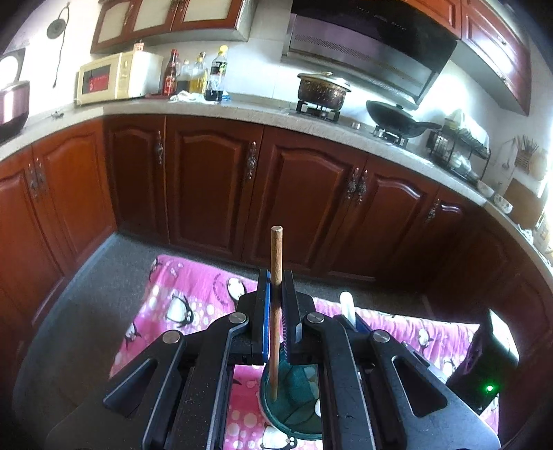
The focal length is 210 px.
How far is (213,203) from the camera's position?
88.8 cm

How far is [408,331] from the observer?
12.24 inches

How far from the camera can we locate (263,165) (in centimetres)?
77.6

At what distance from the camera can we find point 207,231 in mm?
978

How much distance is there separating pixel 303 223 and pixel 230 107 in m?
0.548

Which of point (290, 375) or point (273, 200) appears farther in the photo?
point (273, 200)

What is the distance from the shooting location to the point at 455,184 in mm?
689

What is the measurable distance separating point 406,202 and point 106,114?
1.418 m

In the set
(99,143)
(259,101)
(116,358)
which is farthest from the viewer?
(259,101)

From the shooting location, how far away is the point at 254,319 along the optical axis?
0.271 feet

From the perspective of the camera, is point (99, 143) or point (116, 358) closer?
point (116, 358)

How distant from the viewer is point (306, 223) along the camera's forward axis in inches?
35.44

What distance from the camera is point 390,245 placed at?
91.7 cm

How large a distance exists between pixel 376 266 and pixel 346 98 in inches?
38.04

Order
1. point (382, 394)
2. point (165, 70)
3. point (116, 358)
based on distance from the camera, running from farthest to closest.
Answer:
point (165, 70) > point (116, 358) > point (382, 394)

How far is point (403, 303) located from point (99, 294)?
5.586 ft

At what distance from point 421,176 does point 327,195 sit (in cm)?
42.6

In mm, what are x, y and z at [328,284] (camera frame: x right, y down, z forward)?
(302, 322, 1122)

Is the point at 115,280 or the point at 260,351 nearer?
the point at 260,351

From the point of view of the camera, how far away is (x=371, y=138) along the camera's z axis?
2.319ft

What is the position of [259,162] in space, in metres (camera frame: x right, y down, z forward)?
(-0.052, -0.236, 0.770)

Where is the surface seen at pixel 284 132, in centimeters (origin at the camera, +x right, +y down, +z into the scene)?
(3.9, -32.8, 69.9)

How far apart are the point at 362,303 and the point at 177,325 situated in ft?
3.405
